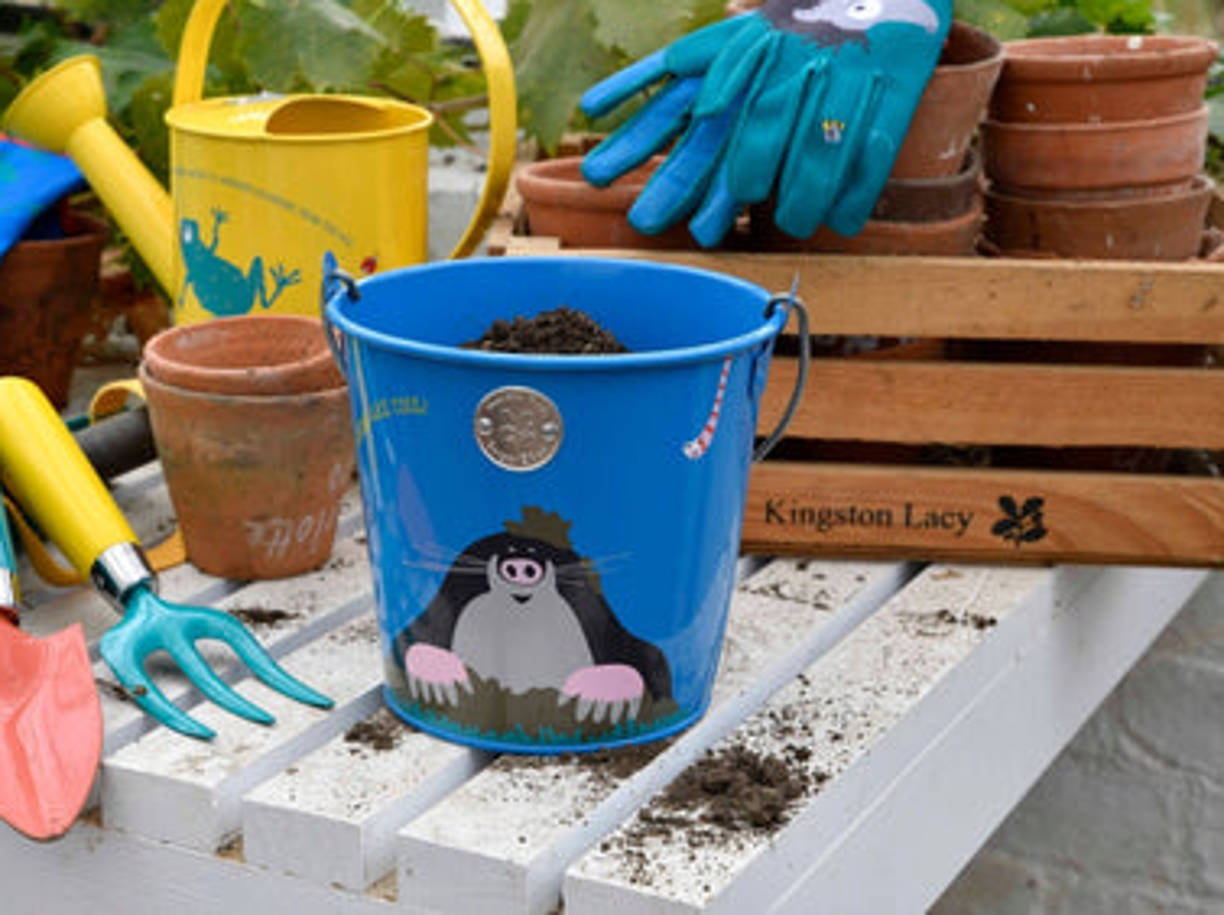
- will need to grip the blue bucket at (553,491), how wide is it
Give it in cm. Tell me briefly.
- Roughly 16.4 cm.
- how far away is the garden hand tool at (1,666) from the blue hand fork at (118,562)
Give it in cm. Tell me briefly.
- Close to 7.1 cm.
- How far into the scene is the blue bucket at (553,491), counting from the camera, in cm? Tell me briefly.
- The camera is 89.4 cm from the blue bucket at (553,491).
